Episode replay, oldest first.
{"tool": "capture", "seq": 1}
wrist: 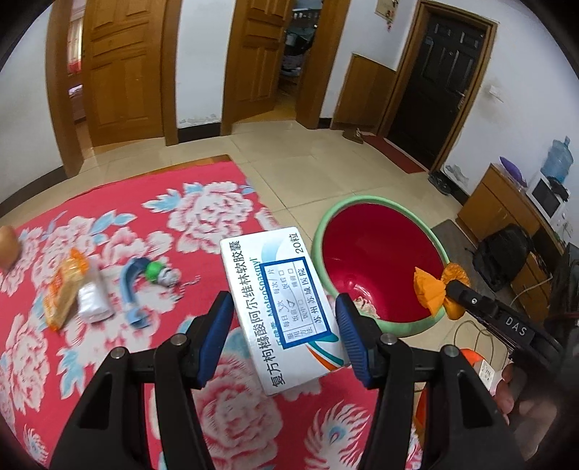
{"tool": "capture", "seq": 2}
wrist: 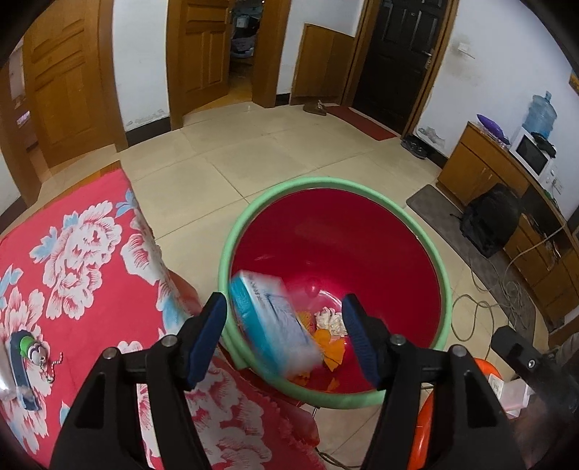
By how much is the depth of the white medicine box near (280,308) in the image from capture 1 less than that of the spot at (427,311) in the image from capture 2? 9.4 cm.
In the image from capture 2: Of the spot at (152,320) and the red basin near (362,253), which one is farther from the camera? The red basin near (362,253).
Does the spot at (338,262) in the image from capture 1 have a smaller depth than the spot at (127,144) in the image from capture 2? Yes.
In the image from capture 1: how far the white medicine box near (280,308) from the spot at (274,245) About 3.7 cm.
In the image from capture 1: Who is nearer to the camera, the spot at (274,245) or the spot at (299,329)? The spot at (299,329).
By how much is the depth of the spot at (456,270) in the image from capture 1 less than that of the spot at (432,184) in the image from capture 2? 122.8 cm.
